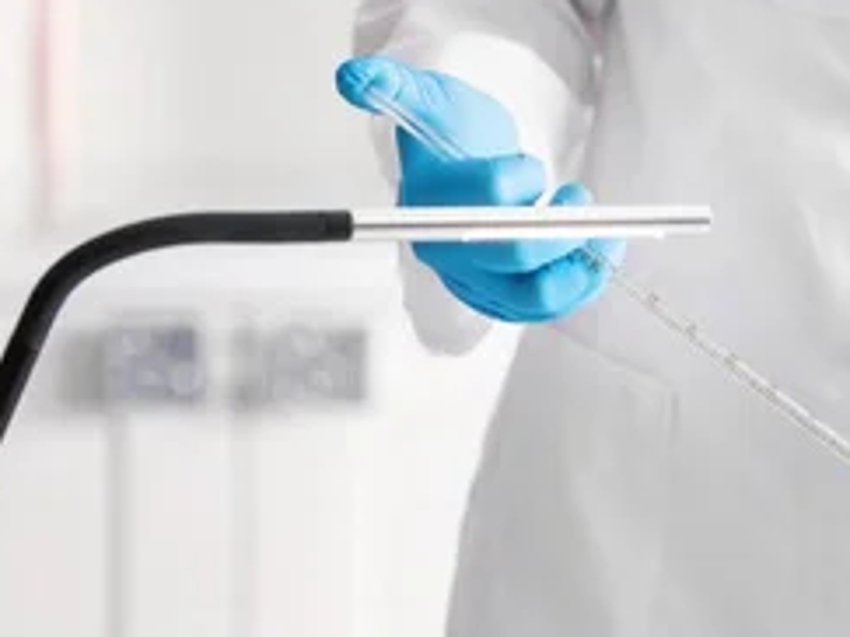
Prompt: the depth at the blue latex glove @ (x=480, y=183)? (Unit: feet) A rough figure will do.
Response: 6

